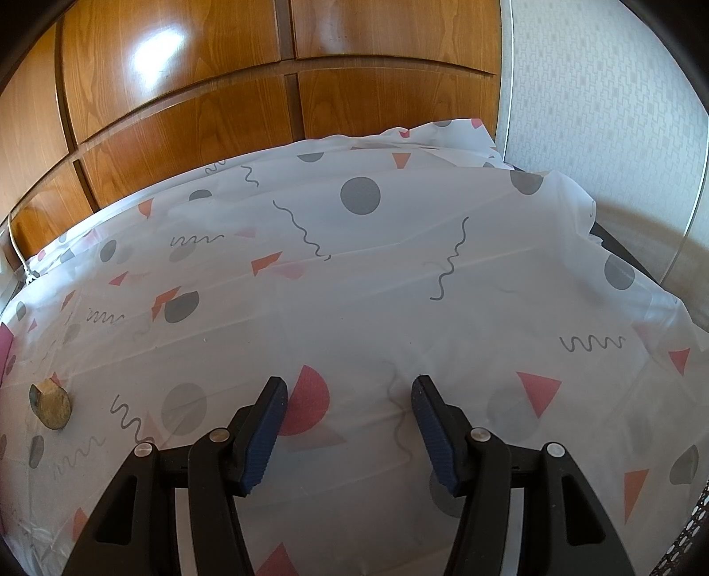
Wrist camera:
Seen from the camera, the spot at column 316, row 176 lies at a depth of 26.2 cm.
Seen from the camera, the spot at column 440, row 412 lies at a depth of 8.7 cm.
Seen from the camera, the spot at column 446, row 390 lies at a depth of 11.8 cm.
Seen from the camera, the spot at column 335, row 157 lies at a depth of 26.6 cm.
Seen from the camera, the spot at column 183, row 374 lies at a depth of 13.0 cm.
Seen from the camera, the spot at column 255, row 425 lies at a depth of 8.1 cm.
